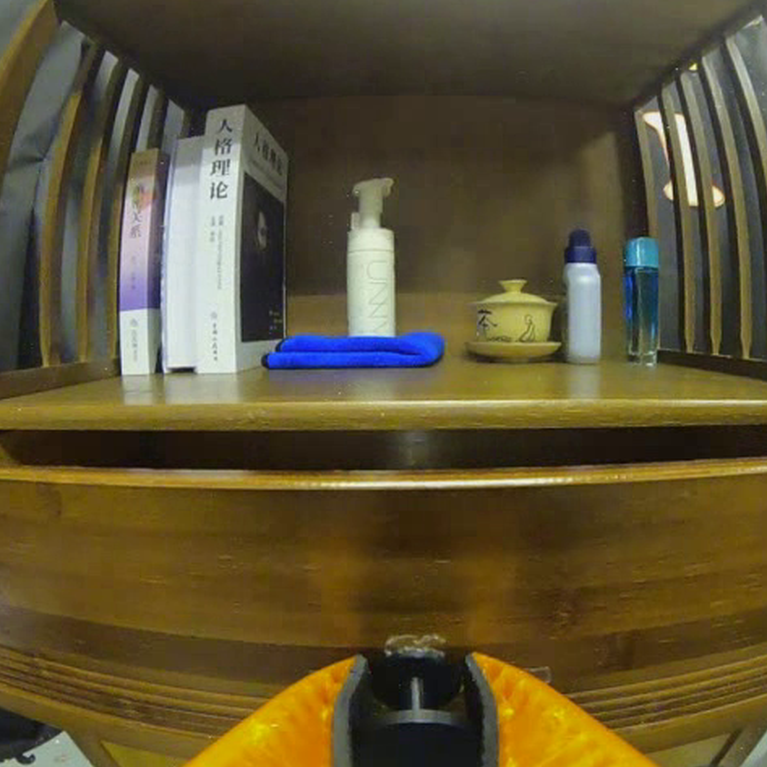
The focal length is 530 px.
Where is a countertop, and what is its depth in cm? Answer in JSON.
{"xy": [417, 401], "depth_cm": 22.7}
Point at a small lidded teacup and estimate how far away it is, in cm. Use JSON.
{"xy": [513, 320], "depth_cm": 44.7}
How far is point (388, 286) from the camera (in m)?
0.462
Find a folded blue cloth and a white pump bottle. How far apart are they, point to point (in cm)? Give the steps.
Folded blue cloth: pixel (357, 352), depth ~ 41.9 cm
White pump bottle: pixel (368, 260), depth ~ 44.8 cm
Gap across the image ~ 10.4 cm
Depth gap = 44.8 - 41.9 = 2.9 cm
Straight-line distance = sqrt(gap across the image**2 + depth gap**2) = sqrt(10.4**2 + 2.9**2) = 10.8 cm
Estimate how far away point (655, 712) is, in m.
0.150
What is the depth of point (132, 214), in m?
0.381
